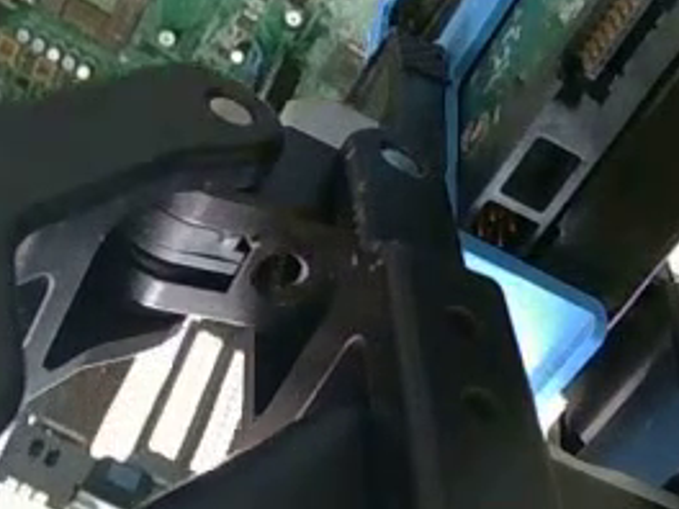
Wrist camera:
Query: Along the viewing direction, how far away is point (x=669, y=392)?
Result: 11.2 centimetres
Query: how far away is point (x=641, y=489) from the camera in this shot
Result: 9.1 centimetres
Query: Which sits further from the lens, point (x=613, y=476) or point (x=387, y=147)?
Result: point (x=387, y=147)
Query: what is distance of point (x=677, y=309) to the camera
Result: 12.0 centimetres
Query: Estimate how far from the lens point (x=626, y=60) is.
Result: 11.6 centimetres
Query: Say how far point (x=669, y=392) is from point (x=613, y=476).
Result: 2.5 centimetres
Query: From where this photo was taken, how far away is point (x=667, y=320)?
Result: 12.1 centimetres
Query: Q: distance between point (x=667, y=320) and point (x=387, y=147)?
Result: 4.0 centimetres
